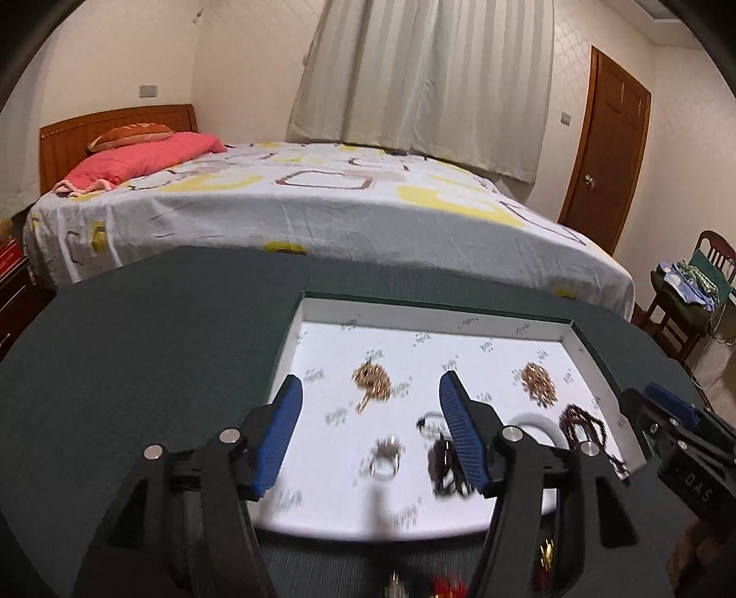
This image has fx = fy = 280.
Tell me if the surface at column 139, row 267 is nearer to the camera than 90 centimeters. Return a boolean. true
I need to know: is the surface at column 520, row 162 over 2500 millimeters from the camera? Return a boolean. false
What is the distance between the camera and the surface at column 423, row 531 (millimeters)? 131 millimeters
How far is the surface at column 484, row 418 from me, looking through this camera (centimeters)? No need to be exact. 8 centimeters
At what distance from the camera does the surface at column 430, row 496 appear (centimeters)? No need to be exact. 15 centimeters
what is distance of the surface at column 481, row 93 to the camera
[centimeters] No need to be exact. 126 centimeters
